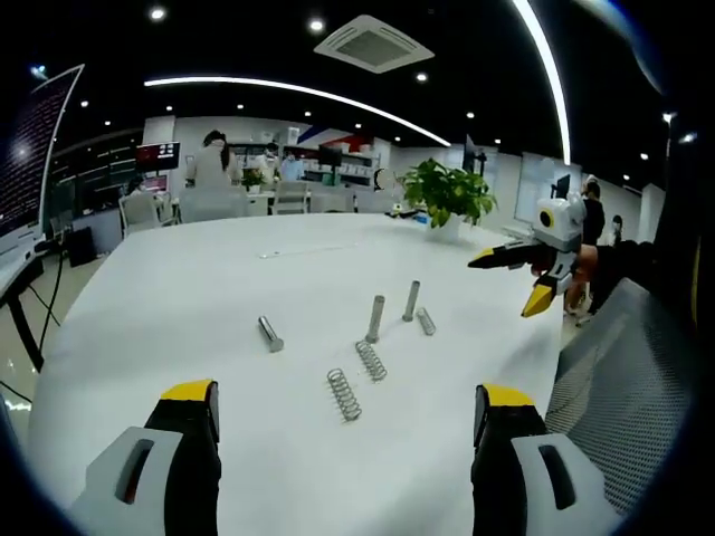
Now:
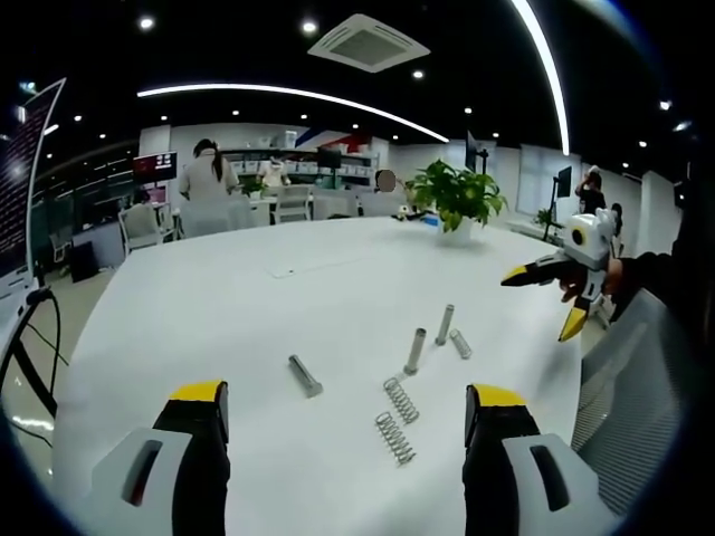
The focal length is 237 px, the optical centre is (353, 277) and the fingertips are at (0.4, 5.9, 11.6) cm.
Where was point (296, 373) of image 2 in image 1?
[262, 332]
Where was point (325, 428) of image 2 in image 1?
[281, 379]
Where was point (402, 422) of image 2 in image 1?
[369, 380]
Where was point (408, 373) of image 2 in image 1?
[369, 341]
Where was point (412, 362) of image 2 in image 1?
[373, 331]
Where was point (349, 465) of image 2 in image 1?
[296, 414]
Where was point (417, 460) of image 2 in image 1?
[363, 418]
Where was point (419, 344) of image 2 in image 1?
[378, 312]
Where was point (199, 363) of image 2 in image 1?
[180, 325]
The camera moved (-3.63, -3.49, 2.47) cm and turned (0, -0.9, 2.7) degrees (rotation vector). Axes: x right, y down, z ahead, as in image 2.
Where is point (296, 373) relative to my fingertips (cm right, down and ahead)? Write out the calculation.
Same point in image 1: (262, 332)
Lens distortion: too large to triangulate
Depth by eye ≈ 24.5 cm
Right of the camera ≈ -6.3 cm
Down from the camera ≈ 10.7 cm
From the fingertips = (right, down, depth) − fingertips = (-6.3, 10.7, 24.5) − (0.4, 5.9, 11.6) = (-6.7, 4.8, 12.9) cm
Would the fingertips close on that exact spot? no
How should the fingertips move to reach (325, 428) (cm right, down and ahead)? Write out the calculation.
Same point in image 1: (281, 379)
Lens distortion: too large to triangulate
Depth by eye ≈ 18.2 cm
Right of the camera ≈ -2.5 cm
Down from the camera ≈ 13.6 cm
From the fingertips = (right, down, depth) − fingertips = (-2.5, 13.6, 18.2) − (0.4, 5.9, 11.6) = (-2.9, 7.7, 6.6) cm
Would the fingertips close on that exact spot? no
